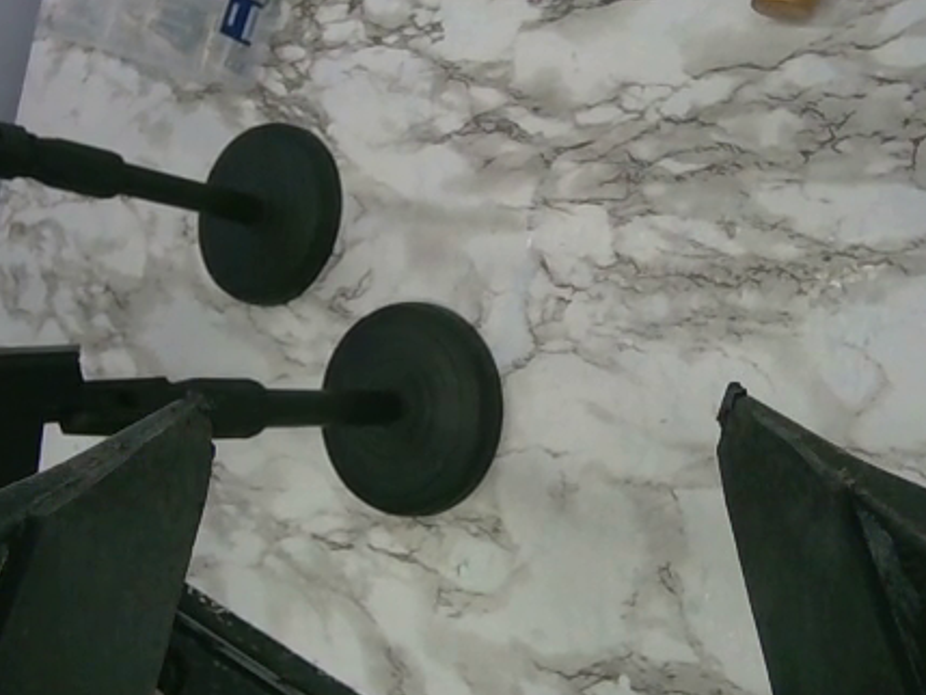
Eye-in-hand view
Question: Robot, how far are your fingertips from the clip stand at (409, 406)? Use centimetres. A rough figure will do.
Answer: 28 centimeters.

